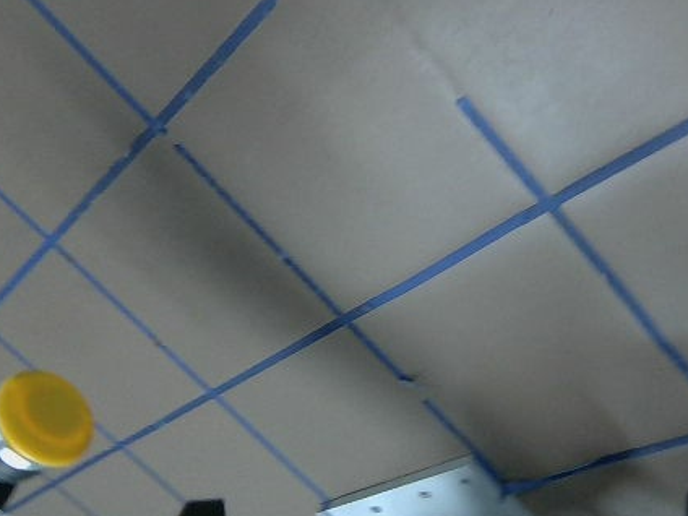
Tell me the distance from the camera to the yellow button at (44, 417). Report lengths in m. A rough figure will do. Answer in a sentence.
The yellow button at (44, 417) lies at roughly 0.38 meters from the camera.
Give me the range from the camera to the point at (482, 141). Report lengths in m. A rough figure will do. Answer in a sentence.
The depth of the point at (482, 141) is 0.54 meters.
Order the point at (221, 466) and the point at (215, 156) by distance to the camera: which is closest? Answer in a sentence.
In the depth comparison of the point at (221, 466) and the point at (215, 156), the closer one is the point at (215, 156).
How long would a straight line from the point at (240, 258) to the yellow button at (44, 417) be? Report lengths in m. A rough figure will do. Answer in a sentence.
Between the point at (240, 258) and the yellow button at (44, 417), the distance is 0.35 meters.
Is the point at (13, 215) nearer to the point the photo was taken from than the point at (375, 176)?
Nope.
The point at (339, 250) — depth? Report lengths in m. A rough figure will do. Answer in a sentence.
The z-distance from the camera to the point at (339, 250) is 0.66 meters.
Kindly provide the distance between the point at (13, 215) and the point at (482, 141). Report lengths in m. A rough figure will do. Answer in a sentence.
Between the point at (13, 215) and the point at (482, 141), the distance is 0.53 meters.
